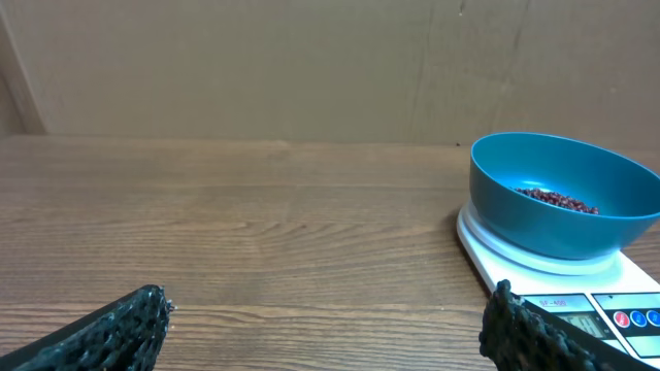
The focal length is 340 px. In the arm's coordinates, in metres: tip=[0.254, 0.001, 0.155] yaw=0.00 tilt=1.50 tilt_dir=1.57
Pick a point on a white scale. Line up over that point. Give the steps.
White scale: at (599, 293)
Spot straight below the gripper: below the image
Error right in the image ≈ 0.245 m
Error up in the image ≈ 0.143 m
Image right, in the arm's axes = (cos(yaw), sin(yaw)) = (cos(0.00), sin(0.00)) = (1.000, 0.000)
Image up, in the arm's axes = (-sin(yaw), cos(yaw)) = (0.000, 1.000)
Move = error right × image right + error up × image up = 0.245 × (1.000, 0.000) + 0.143 × (0.000, 1.000) = (0.245, 0.143) m
Goal = tip + move = (0.254, 0.001) + (0.245, 0.143) = (0.499, 0.144) m
Distance to move = √(0.245² + 0.143²) = 0.284 m
Lined up already (within 0.02 m)? 0.284 ≥ 0.02, so no
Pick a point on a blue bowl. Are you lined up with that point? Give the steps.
Blue bowl: at (521, 160)
Spot straight below the gripper: below the image
Error right in the image ≈ 0.232 m
Error up in the image ≈ 0.300 m
Image right, in the arm's axes = (cos(yaw), sin(yaw)) = (cos(0.00), sin(0.00)) = (1.000, 0.000)
Image up, in the arm's axes = (-sin(yaw), cos(yaw)) = (0.000, 1.000)
Move = error right × image right + error up × image up = 0.232 × (1.000, 0.000) + 0.300 × (0.000, 1.000) = (0.232, 0.300) m
Goal = tip + move = (0.254, 0.001) + (0.232, 0.300) = (0.486, 0.301) m
Distance to move = √(0.232² + 0.300²) = 0.379 m
Lined up (within 0.02 m)? 0.379 ≥ 0.02, so no
